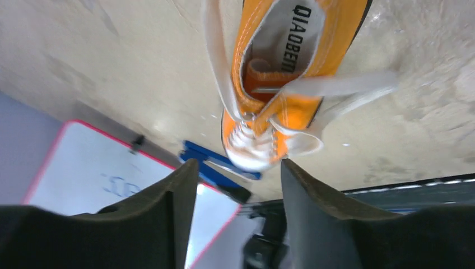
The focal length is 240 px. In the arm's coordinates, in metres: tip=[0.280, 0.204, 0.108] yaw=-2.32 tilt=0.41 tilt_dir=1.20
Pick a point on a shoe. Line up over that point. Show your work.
Shoe: at (296, 33)
Spot straight below the gripper: (286, 57)
Offset right in the image ~ 0.004 m
Offset up in the image ~ 0.025 m
Image right, in the arm's axes = (cos(yaw), sin(yaw)) = (cos(-2.32), sin(-2.32)) = (-0.681, -0.732)
Image up, in the arm's axes = (-sin(yaw), cos(yaw)) = (0.732, -0.681)
Move = offset right * image right + offset up * image up = 0.004 * (-0.681, -0.732) + 0.025 * (0.732, -0.681) = (0.016, -0.020) m
Goal = tip + move = (0.280, 0.204) + (0.016, -0.020) = (0.296, 0.184) m
Distance to move = sqrt(0.016**2 + (-0.020)**2) = 0.026 m
Lined up to begin with (within 0.02 m)? 0.026 >= 0.02, so no
